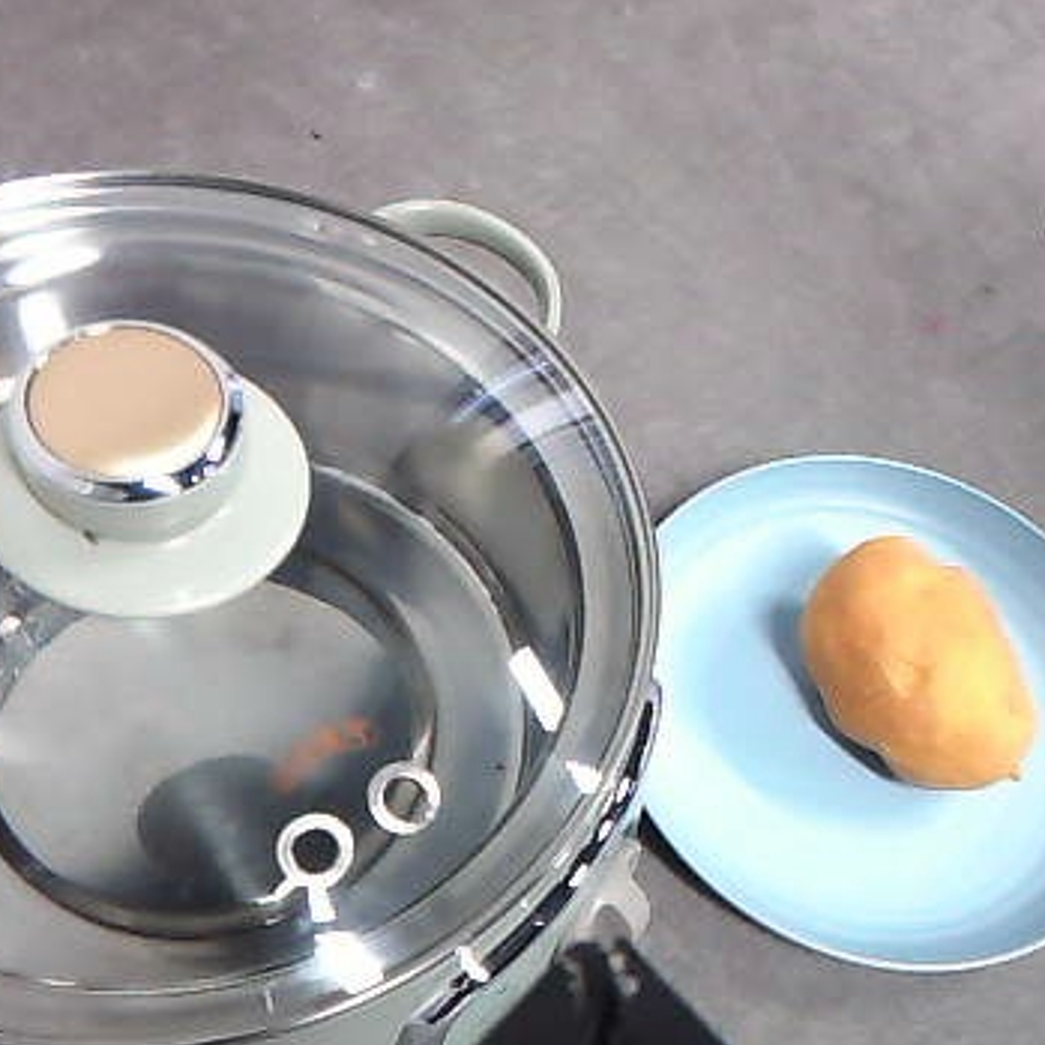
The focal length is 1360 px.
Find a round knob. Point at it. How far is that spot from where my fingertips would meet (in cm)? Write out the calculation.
Where the fingertips would meet: pixel (599, 985), depth ≈ 13.3 cm
Round knob: pixel (130, 408), depth ≈ 28.3 cm
Ahead = object depth - fingertip depth = 28.3 - 13.3 = 15.0 cm
Right of the fingertips ≈ -9.7 cm
Down from the fingertips ≈ -9.0 cm
Distance = √(ahead² + right² + down²) = √(15.0² + (-9.7)² + (-9.0)²) = 20.0 cm
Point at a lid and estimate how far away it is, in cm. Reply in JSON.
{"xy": [142, 612], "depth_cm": 29.6}
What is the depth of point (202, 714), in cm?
41.3
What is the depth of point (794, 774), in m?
0.479
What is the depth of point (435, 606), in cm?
43.9
